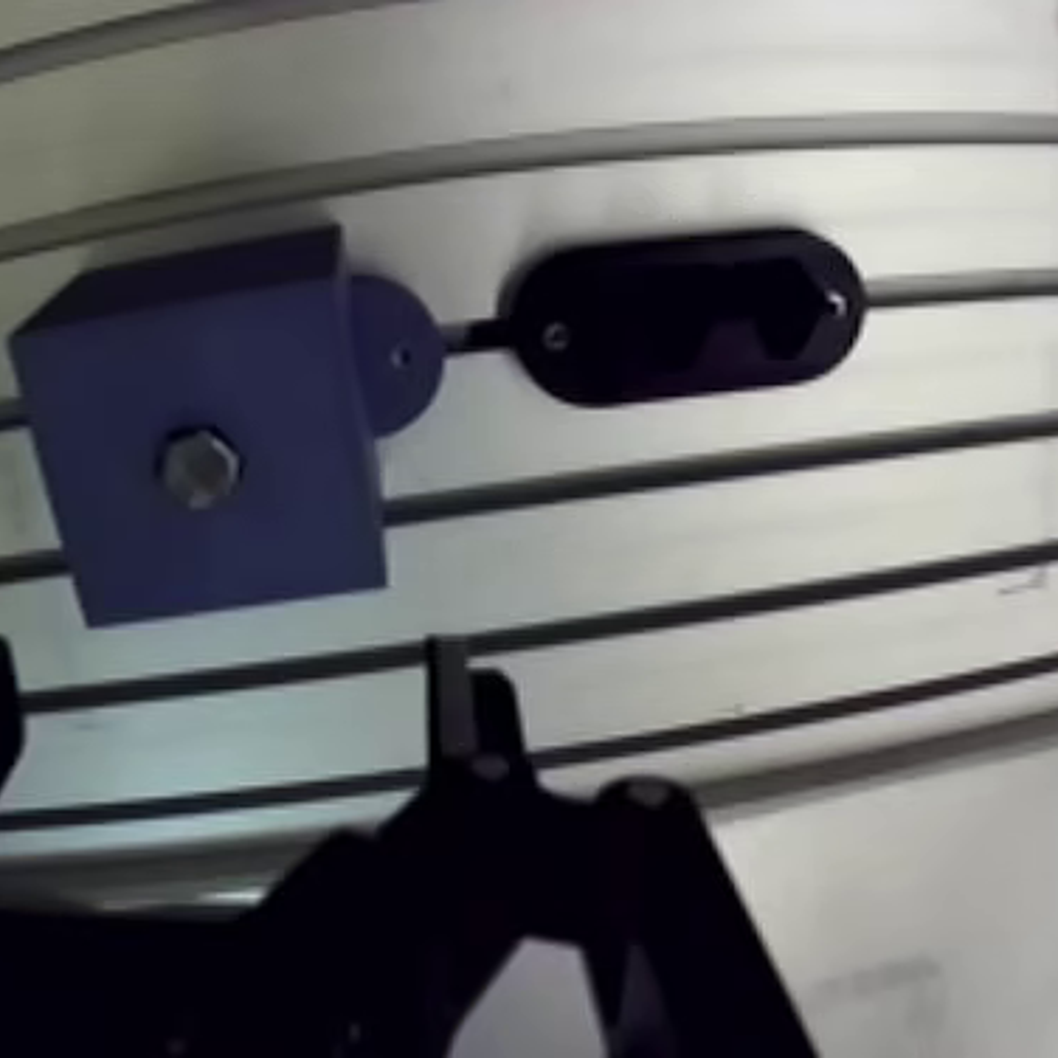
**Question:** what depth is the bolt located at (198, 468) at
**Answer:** about 236mm

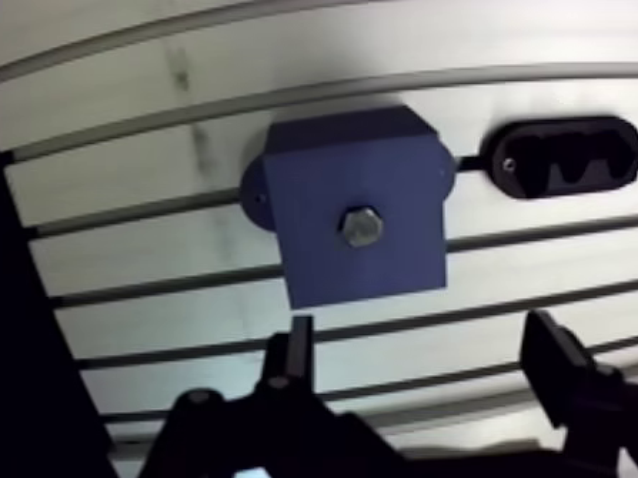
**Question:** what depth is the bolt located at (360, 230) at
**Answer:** about 237mm

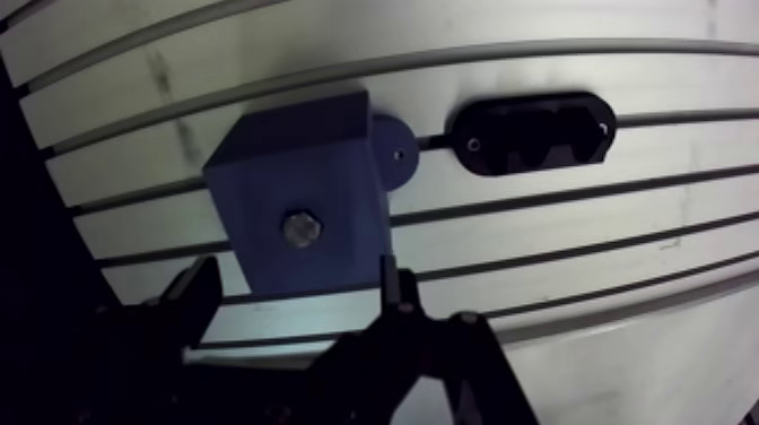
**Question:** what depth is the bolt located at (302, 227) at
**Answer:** about 192mm

